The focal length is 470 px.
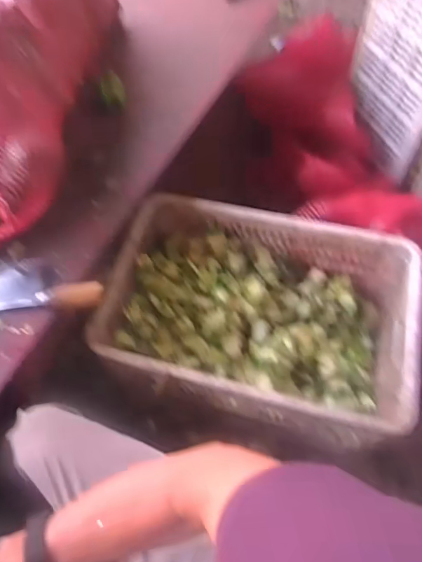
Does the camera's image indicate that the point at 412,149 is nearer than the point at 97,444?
No

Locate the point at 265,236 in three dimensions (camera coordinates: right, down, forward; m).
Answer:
(0.110, -0.092, 0.991)

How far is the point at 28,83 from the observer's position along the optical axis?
0.76 meters

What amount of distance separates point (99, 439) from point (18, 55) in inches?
24.96

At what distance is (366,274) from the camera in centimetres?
101.9

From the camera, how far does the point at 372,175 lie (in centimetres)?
130.7

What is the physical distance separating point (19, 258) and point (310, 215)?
0.61 meters

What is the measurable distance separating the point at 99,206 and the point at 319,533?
704 millimetres

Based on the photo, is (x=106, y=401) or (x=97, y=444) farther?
(x=106, y=401)

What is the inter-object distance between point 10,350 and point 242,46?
89.3 cm

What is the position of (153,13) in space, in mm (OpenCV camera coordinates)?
(-153, -693, 1208)

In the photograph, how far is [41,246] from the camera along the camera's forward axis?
813mm

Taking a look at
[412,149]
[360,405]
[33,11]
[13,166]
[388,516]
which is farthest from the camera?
[412,149]

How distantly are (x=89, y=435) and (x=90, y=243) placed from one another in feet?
1.16

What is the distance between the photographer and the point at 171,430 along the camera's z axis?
101.1cm

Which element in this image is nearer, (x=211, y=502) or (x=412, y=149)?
(x=211, y=502)

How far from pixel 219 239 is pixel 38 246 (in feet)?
1.20

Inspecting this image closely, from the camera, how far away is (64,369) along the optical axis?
41.78 inches

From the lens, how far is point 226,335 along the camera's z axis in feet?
3.10

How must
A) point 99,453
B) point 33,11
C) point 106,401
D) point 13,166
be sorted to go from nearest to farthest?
1. point 99,453
2. point 13,166
3. point 33,11
4. point 106,401

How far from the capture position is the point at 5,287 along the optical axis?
79.4cm

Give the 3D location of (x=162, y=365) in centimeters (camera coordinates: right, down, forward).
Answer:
(-8.3, 14.4, 78.0)

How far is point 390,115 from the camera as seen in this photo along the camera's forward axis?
4.060 feet
